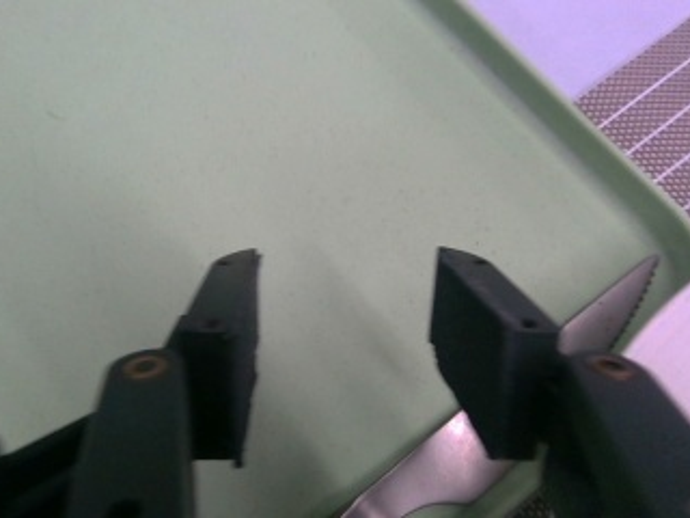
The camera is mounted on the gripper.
[request] What's the z-distance of pixel <613, 348> from the camera?
a. 13 inches b. 6 inches
[reply] b
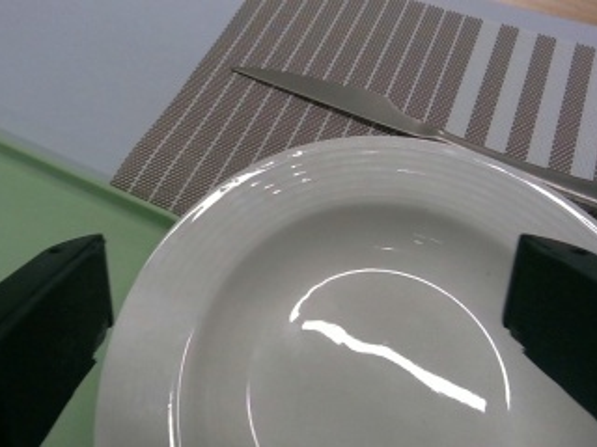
[request] What's the z-distance of pixel <10, 187> from the camera?
a. 8 inches b. 16 inches c. 6 inches d. 11 inches
[reply] a
